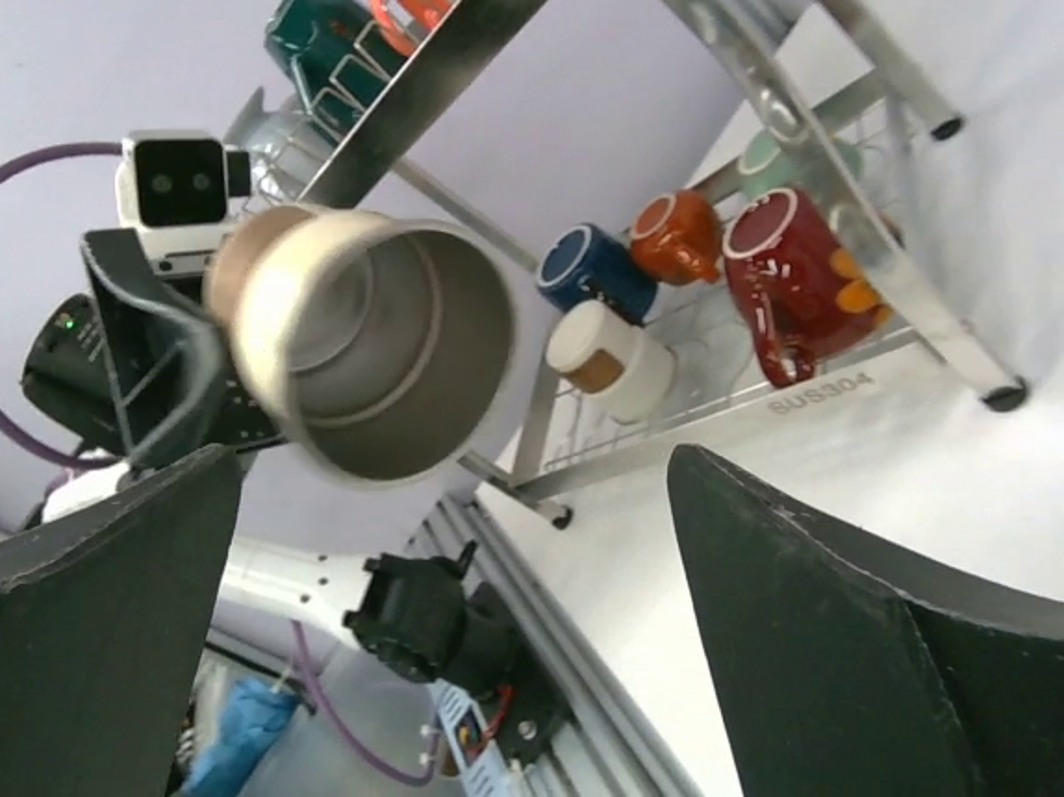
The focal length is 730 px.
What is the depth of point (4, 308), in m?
0.742
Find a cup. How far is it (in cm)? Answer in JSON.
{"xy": [807, 301], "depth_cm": 44.7}
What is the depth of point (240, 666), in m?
0.934
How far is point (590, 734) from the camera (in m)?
0.520
